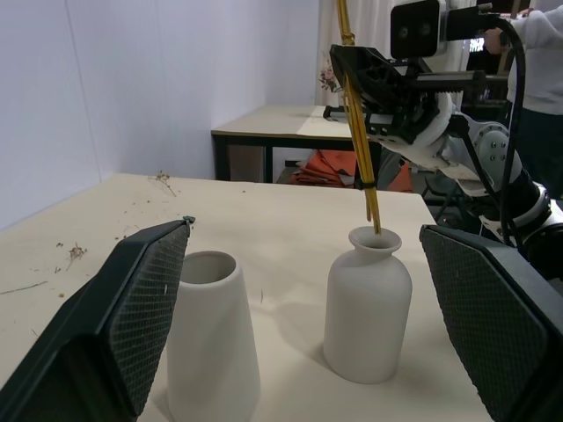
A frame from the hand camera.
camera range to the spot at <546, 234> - 0.34 metres
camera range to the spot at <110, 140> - 0.82 metres
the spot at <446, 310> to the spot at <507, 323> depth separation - 0.02 metres
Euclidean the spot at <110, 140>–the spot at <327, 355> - 0.74 metres
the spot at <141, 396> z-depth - 0.07 metres
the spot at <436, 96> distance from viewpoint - 0.27 metres
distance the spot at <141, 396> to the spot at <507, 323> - 0.07 metres
